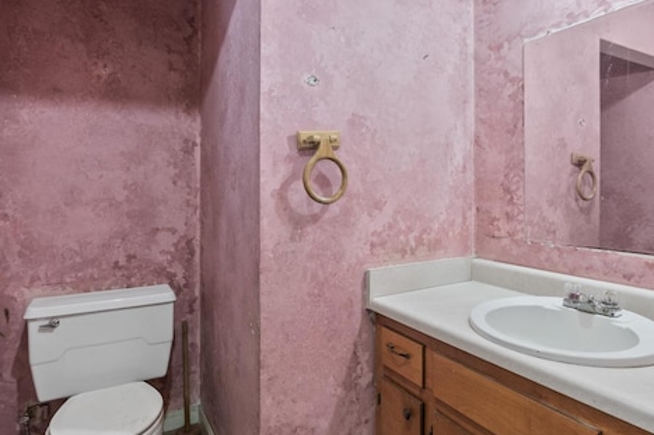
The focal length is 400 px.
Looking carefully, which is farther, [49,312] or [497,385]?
[49,312]

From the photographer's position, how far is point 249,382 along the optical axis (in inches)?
57.3

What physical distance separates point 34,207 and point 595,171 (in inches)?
92.4

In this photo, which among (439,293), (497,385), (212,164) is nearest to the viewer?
(497,385)

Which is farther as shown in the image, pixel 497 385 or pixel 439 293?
pixel 439 293

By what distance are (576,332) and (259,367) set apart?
40.0 inches

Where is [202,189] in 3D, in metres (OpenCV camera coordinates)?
(-0.66, -0.15, 2.11)

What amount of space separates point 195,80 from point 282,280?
1.35 meters

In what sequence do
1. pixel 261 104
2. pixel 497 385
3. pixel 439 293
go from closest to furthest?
1. pixel 497 385
2. pixel 261 104
3. pixel 439 293

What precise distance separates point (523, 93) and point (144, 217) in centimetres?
187

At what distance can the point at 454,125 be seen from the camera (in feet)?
5.68

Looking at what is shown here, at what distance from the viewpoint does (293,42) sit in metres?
1.33

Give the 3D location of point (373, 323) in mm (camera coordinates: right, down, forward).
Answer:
(179, 405, 1546)

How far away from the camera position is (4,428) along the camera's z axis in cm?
184

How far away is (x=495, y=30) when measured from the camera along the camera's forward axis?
1669mm

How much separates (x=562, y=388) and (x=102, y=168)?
2029 mm

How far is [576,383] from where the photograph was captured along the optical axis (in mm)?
855

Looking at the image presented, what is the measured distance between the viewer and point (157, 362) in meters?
1.87

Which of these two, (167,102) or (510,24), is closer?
(510,24)

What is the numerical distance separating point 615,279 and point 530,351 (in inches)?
24.1

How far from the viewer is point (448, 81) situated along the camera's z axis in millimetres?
1701

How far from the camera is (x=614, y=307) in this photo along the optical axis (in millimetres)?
1181

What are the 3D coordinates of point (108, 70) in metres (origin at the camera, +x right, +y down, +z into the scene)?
(-1.07, -0.73, 1.93)
